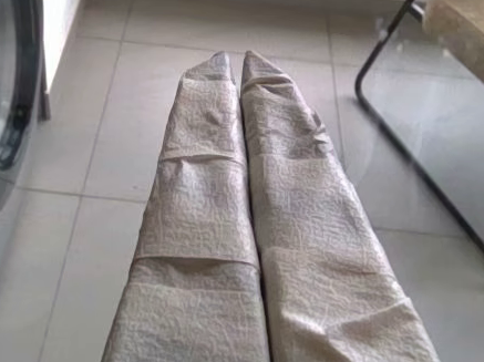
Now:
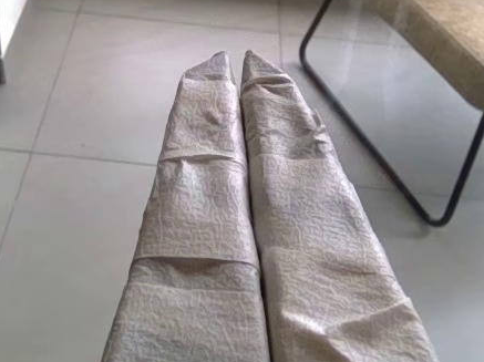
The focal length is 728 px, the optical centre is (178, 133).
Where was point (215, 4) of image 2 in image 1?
[264, 33]
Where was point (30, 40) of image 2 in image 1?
[73, 72]
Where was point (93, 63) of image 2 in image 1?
[141, 97]
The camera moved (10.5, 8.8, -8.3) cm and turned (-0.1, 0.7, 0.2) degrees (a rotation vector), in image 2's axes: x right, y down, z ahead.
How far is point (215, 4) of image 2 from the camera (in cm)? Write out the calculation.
Same point in image 1: (264, 33)
Lens distortion: small
Without the rotation = (264, 33) rotated by (0.1, -0.7, -0.2) degrees = (255, 32)
Parallax in x = 255 - 215 = 40 px
Pixels from centre = 255 - 178 = 77 px
Depth = (focal length · move right - pixels from centre · move ahead) / parallax = (728 · 10.5 - 77 · (-8.3)) / 40 = (7644 - (-639.1)) / 40 = 8283.1 / 40 = 207.1 cm
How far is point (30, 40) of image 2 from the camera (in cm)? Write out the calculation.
Same point in image 1: (73, 72)
Lens distortion: small
Without the rotation = (73, 72) rotated by (0.1, -0.7, -0.2) degrees = (64, 71)
Parallax in x = 64 - 30 = 34 px
Pixels from centre = 64 - 178 = -114 px
Depth = (focal length · move right - pixels from centre · move ahead) / parallax = (728 · 10.5 - (-114) · (-8.3)) / 34 = (7644 - 946.2) / 34 = 6697.8 / 34 = 197.0 cm
